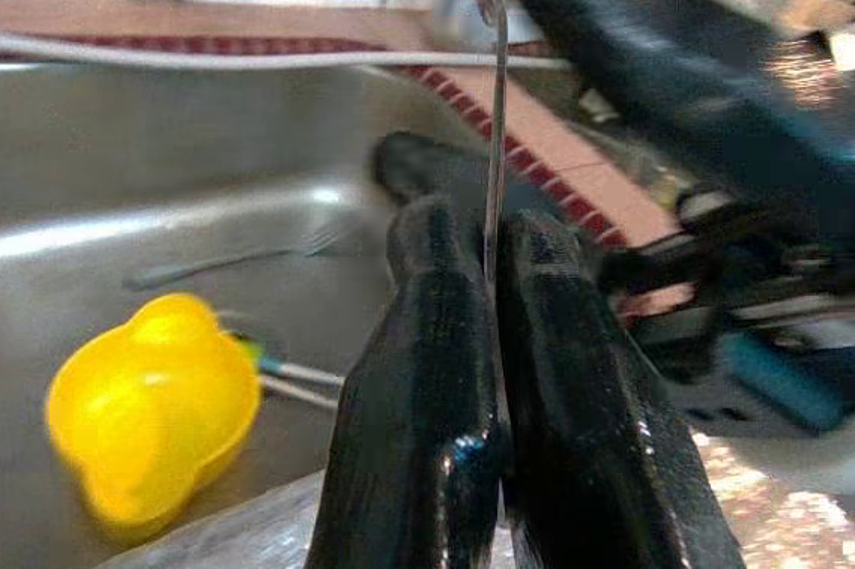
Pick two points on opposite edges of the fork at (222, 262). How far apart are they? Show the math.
Physical span ≈ 18.1 cm
Endpoints: (125, 287), (346, 232)
Span in the image = √((346 - 125)² + (287 - 232)²) = 228 px
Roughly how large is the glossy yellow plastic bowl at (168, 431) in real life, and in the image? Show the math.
Physical span ≈ 10.5 cm
Endpoints: (93, 340), (210, 481)
Span in the image = √((210 - 93)² + (481 - 340)²) = 183 px
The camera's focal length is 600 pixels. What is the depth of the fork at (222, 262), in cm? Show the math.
Distance = focal length × physical span / span in the image = 600 × 18.1 / 228 = 47.6 cm
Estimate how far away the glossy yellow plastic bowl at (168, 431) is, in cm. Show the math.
Distance = focal length × physical span / span in the image = 600 × 10.5 / 183 = 34.4 cm
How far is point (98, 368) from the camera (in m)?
0.344
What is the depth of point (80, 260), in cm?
43.6
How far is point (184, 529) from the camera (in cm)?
17.2
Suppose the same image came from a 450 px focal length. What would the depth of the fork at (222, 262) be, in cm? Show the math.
Distance = focal length × physical span / span in the image = 450 × 18.1 / 228 = 35.7 cm
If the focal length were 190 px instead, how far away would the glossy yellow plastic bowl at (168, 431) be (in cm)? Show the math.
Distance = focal length × physical span / span in the image = 190 × 10.5 / 183 = 10.9 cm
